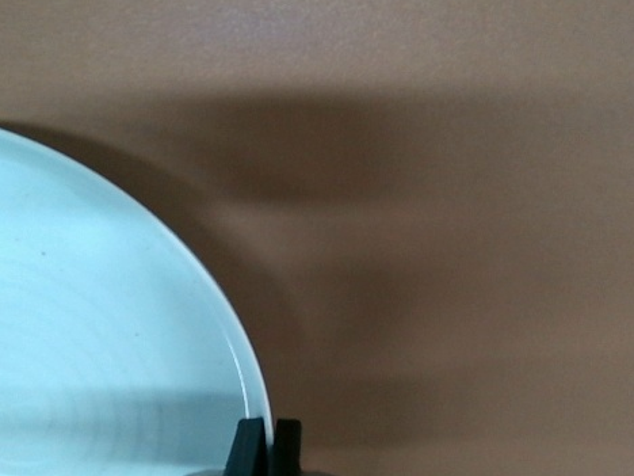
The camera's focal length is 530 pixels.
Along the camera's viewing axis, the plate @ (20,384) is 15.4 cm out.
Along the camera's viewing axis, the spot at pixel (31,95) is 13.7 cm out.
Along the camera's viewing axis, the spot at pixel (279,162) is 14.4 cm out.
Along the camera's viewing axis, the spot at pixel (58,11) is 13.2 cm out.
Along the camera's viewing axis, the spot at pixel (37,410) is 15.6 cm out.
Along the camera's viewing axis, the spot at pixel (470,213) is 15.1 cm out.
